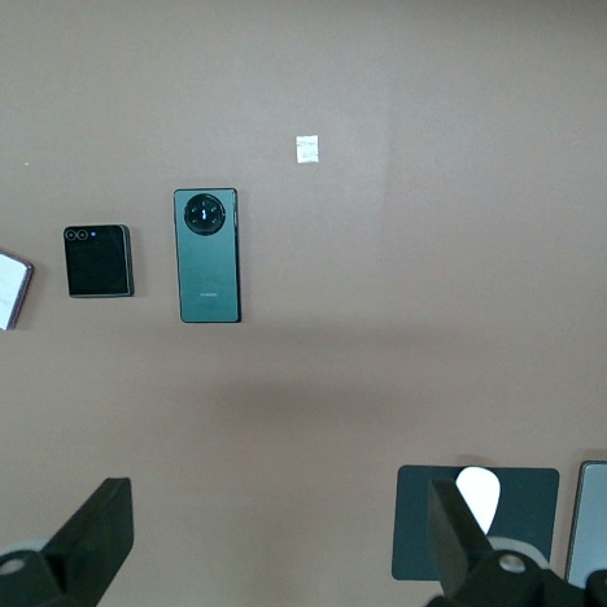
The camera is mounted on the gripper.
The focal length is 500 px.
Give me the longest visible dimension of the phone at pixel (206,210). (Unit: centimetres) around 15.6 centimeters
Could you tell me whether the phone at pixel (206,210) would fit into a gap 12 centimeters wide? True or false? true
